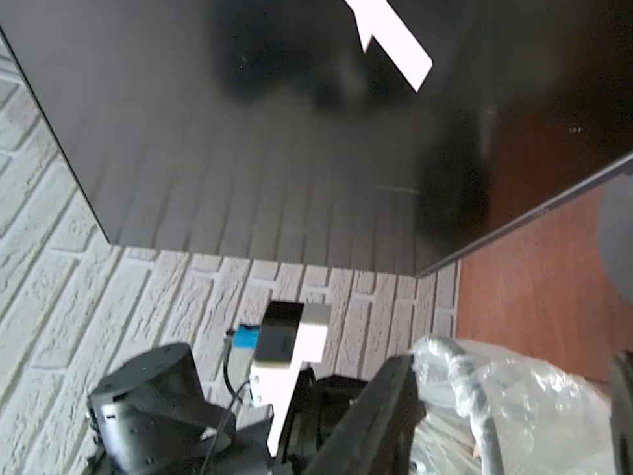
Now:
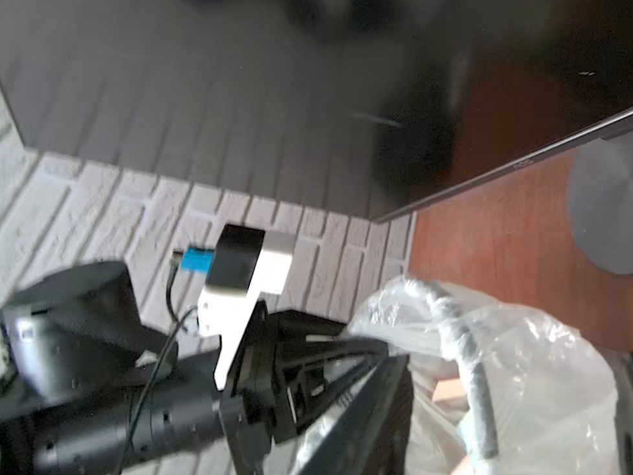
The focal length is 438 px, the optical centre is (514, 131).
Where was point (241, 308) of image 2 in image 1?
[287, 379]
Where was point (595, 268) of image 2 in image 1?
[631, 306]
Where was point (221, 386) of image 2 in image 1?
[274, 454]
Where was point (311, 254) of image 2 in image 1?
[364, 311]
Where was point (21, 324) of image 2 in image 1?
[105, 408]
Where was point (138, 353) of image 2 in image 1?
[202, 428]
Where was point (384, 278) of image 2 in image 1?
[436, 328]
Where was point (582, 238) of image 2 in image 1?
[616, 275]
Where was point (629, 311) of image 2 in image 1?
out of view
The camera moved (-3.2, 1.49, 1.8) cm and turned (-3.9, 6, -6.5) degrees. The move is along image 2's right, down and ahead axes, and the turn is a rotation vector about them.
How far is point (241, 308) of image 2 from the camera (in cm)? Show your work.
In image 1: (287, 379)
Lens distortion: small, but non-square pixels can throw off triangulation
Estimated depth ≈ 27.5 cm
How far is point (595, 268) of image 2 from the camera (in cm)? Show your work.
In image 1: (631, 306)
Lens distortion: small, but non-square pixels can throw off triangulation
Estimated depth ≈ 50.1 cm
